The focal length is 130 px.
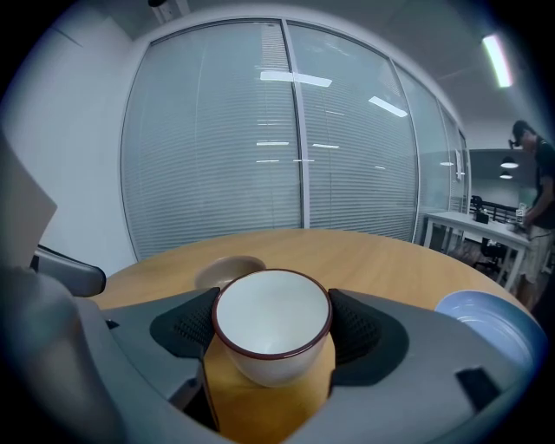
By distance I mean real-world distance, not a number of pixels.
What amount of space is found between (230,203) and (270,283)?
0.61 metres

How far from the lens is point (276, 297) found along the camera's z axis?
83 mm

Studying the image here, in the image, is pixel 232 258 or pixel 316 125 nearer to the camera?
pixel 232 258

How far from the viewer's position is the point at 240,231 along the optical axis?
677 millimetres

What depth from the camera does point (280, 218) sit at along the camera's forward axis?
694 millimetres

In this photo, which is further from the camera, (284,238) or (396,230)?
(396,230)

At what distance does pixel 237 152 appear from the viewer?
584mm

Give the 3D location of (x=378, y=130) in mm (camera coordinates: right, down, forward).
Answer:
(697, -644, 626)

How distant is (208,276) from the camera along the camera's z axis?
212 mm

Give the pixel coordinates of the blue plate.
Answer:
(486,316)

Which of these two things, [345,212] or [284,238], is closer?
[284,238]

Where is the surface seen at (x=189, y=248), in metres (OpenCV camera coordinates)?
(-0.316, 0.082, 0.432)

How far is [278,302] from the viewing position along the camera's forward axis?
7.9 cm

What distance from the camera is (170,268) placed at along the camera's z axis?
29.0 cm

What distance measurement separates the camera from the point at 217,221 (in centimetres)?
64.7

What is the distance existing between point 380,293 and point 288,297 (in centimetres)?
20.8

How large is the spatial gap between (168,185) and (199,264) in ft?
1.76

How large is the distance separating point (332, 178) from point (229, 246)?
0.64 metres

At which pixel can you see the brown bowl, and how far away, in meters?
(227, 270), 0.239 meters

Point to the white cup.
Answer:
(273, 325)
